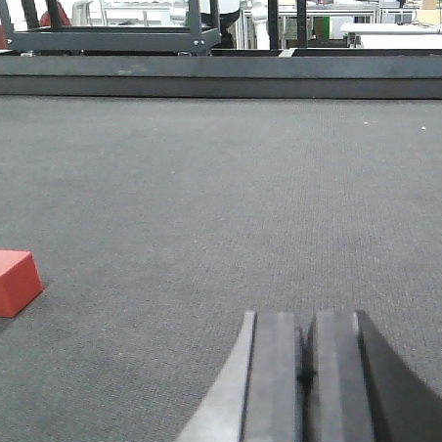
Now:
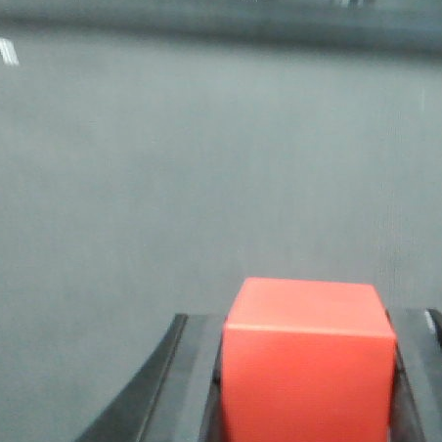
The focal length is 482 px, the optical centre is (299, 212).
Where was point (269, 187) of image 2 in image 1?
[203, 192]
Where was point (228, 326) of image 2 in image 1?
moved
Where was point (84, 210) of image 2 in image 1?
out of view
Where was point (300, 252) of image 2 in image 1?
[241, 243]
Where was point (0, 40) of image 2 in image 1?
out of view
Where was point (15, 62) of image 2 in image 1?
out of view
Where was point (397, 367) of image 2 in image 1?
on the gripper
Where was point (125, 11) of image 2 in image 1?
[48, 62]
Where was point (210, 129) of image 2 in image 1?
[137, 151]
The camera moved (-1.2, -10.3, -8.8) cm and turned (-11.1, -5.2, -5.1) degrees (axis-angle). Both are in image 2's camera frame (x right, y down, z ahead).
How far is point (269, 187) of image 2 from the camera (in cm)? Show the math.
Match in image 1: (203, 192)
Lens distortion: small
Without the rotation = (203, 192) rotated by (11.1, 5.2, 5.1) degrees = (252, 91)
Disparity in y = 91 − 187 = -96 px
Pixels from centre = 91 − 212 = -121 px
Depth = (focal length × move down − pixels from centre × move ahead) ÷ disparity = (482 × (-10.3) − (-121) × (-8.8)) ÷ (-96) = (-4964.6 − 1064.8) ÷ (-96) = -6029.4 ÷ (-96) = 62.8 cm
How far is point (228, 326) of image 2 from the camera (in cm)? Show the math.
Match in image 1: it moved, so can't triangulate
Depth by eye ≈ 9.4 cm
